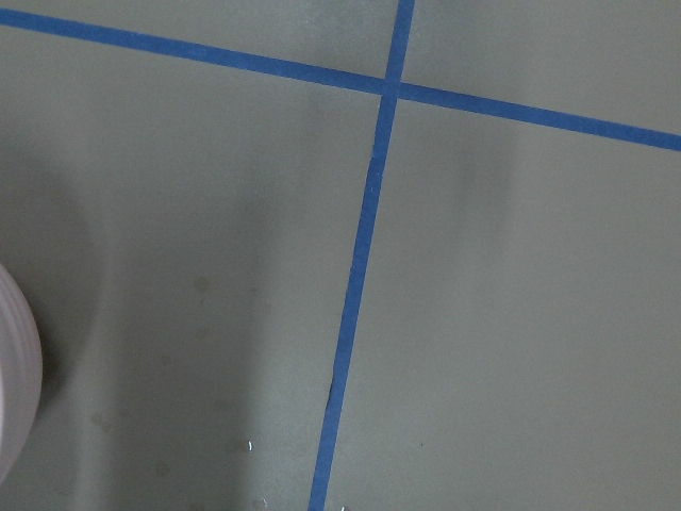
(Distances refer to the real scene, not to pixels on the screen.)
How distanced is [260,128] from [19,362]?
179 mm

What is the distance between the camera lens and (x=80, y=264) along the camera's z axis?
0.988 feet

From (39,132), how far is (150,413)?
0.18 m

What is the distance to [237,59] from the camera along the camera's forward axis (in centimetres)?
30.0

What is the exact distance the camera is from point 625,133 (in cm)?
31.3

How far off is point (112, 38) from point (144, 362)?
198 millimetres

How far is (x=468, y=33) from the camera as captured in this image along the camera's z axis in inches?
12.05

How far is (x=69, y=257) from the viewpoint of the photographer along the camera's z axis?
301 mm

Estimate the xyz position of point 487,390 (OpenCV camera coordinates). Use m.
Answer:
(0.094, 0.087, 0.315)

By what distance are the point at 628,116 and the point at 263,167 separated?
23.3 centimetres

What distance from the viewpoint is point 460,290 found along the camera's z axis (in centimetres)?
31.2

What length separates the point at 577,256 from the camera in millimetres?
315

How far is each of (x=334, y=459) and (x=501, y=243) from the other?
17.4 centimetres

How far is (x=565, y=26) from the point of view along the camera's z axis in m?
0.31

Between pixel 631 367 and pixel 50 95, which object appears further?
pixel 631 367

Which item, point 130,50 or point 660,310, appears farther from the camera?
point 660,310

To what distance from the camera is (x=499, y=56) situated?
12.10 inches

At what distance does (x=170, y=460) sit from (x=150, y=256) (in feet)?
0.42

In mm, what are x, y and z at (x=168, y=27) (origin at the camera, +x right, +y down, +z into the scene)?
(-105, -138, 298)

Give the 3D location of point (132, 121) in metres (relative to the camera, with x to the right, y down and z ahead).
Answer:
(-0.127, -0.080, 0.299)
